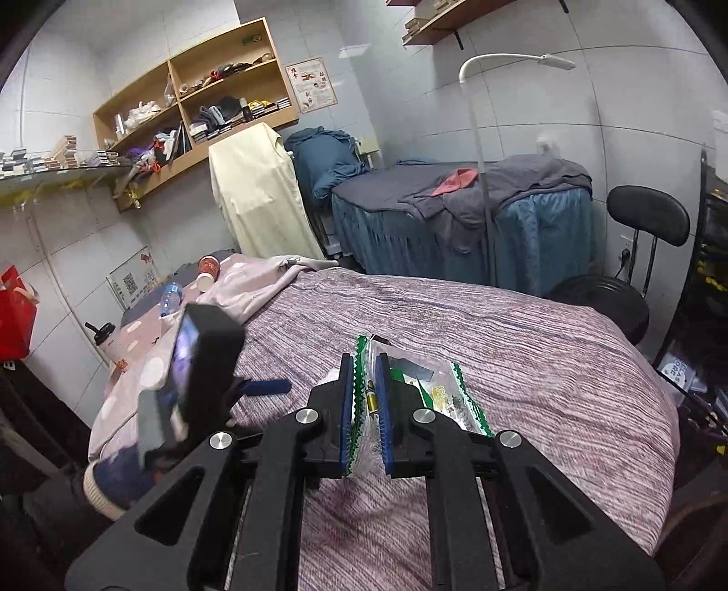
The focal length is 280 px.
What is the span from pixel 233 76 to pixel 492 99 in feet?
5.113

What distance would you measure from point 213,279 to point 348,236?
3.580 ft

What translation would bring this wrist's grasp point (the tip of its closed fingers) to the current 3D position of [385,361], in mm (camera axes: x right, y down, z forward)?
(7, -8, -12)

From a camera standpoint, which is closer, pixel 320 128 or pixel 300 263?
pixel 300 263

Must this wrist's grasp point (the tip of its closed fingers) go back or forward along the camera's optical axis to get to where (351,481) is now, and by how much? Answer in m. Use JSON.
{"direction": "forward", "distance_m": 0.076}

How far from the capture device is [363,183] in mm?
1677

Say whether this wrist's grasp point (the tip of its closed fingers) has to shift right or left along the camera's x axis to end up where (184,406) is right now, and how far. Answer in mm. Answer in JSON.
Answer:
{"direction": "left", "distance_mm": 103}

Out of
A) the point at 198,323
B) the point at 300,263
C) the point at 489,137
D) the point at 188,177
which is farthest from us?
the point at 188,177

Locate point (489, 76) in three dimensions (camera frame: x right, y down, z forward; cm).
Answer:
(58.9, -103.4, 93.2)

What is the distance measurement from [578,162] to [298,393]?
1190mm

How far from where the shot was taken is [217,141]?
4.647 ft

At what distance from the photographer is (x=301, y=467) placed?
2.56 inches

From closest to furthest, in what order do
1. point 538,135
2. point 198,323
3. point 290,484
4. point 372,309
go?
point 290,484
point 198,323
point 372,309
point 538,135

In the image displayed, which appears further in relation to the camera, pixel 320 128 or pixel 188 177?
pixel 320 128

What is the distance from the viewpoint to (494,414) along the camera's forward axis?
0.623ft

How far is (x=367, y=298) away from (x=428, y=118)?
172.8 centimetres

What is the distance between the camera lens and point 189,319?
159 millimetres

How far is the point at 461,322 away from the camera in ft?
0.948

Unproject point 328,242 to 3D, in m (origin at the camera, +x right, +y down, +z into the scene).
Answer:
(-0.294, -0.410, 2.190)

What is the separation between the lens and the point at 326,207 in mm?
2031

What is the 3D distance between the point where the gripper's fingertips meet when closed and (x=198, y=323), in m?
0.103

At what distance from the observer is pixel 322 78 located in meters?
2.173

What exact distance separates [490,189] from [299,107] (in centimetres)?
243.4

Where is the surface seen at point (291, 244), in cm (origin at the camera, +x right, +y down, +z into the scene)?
(-40.4, -27.3, 148.3)

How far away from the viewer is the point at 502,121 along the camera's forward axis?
103.7cm

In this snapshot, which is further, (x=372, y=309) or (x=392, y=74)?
(x=392, y=74)

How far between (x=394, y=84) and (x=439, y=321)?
2.203 meters
